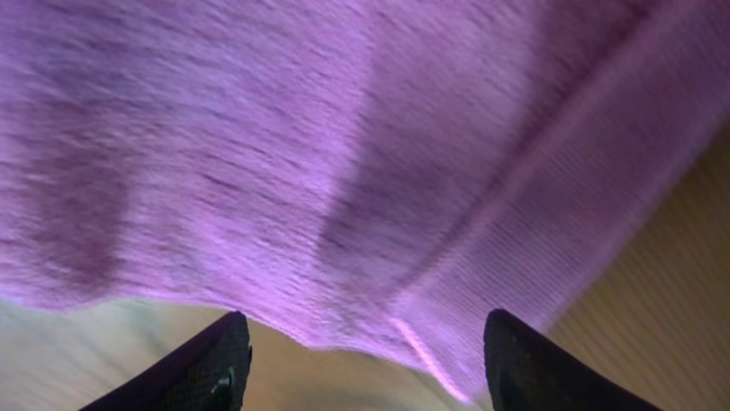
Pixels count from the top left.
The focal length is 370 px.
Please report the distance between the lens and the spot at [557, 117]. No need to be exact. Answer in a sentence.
Looking through the camera, the spot at [557, 117] is about 5 in away.
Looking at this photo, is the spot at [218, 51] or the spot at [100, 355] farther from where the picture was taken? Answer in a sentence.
In this photo, of the spot at [218, 51] and the spot at [100, 355], the more distant one is the spot at [100, 355].
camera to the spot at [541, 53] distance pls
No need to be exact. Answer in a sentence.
The spot at [541, 53] sits 5 in from the camera.
